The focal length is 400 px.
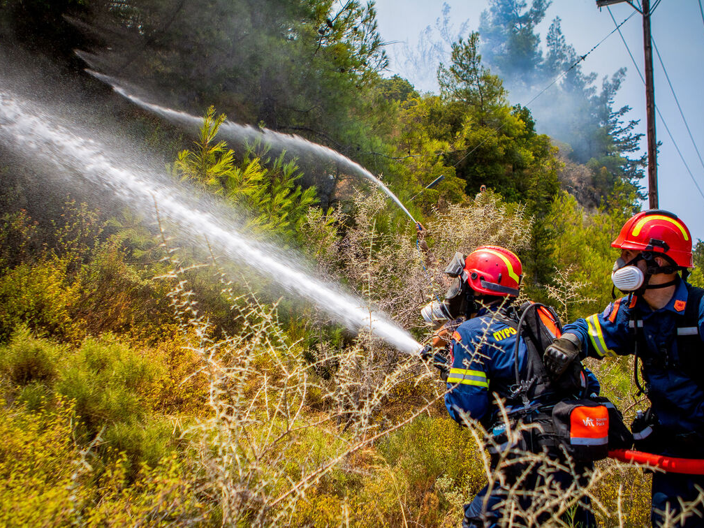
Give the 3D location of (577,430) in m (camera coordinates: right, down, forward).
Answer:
(1.29, 0.96, 2.43)

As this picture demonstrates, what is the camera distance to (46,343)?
12.0 ft

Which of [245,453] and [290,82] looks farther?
[290,82]

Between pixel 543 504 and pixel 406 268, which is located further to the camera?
pixel 406 268

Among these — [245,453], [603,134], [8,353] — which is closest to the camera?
[245,453]

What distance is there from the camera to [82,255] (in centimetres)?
533

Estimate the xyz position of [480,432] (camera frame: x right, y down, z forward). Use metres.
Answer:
(1.08, 1.44, 3.53)

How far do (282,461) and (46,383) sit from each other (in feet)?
7.55

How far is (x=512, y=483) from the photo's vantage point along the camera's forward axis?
8.89ft

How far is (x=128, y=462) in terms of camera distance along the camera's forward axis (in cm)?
281

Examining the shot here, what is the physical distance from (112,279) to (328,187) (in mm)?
5918

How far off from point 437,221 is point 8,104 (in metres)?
9.44

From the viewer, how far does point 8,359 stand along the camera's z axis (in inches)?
133

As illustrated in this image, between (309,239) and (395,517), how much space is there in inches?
191

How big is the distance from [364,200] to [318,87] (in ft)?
9.30

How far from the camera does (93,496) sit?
2.40 meters

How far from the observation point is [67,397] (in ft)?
10.3

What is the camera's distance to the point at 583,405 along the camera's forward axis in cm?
248

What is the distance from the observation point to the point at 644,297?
9.43ft

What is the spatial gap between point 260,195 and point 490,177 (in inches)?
653

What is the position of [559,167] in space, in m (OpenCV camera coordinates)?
(14.96, -7.02, 30.66)

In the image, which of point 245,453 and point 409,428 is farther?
point 409,428

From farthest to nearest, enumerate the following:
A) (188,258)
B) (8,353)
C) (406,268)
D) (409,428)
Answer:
(406,268)
(188,258)
(409,428)
(8,353)
